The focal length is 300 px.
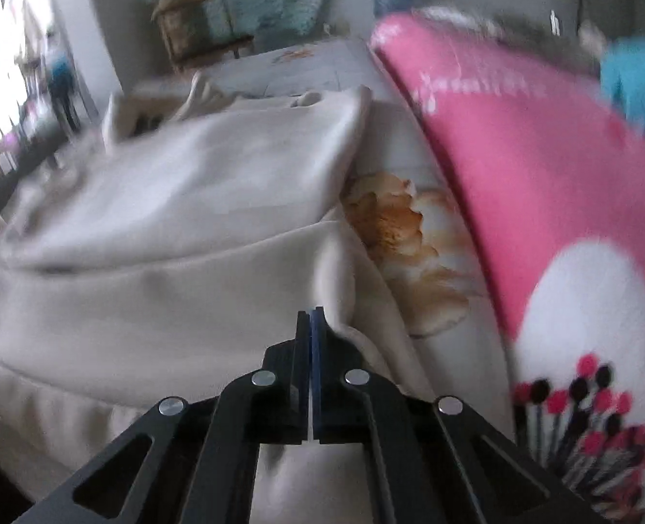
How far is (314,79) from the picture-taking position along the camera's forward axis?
1.110ft

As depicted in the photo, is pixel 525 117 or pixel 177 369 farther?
pixel 525 117

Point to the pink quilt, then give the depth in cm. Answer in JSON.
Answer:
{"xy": [532, 170], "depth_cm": 15.1}

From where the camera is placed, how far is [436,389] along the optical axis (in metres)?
0.099

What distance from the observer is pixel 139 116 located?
291 millimetres

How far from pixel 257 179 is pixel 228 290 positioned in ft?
0.249

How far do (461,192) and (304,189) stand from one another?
0.109m

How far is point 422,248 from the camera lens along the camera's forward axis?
141 mm

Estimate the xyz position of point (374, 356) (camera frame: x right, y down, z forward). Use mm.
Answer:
(17, 32, 95)

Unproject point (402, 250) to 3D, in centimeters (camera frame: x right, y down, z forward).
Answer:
(3.9, -0.5, 14.2)

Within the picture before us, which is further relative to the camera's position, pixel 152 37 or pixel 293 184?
pixel 152 37

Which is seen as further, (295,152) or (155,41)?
(155,41)

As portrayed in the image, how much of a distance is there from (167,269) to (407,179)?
149mm

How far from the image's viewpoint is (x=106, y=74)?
110.3 centimetres

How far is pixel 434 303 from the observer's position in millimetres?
122

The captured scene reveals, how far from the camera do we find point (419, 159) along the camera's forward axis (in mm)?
190

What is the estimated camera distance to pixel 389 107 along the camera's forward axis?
24.5 centimetres

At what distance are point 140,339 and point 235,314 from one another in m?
0.055
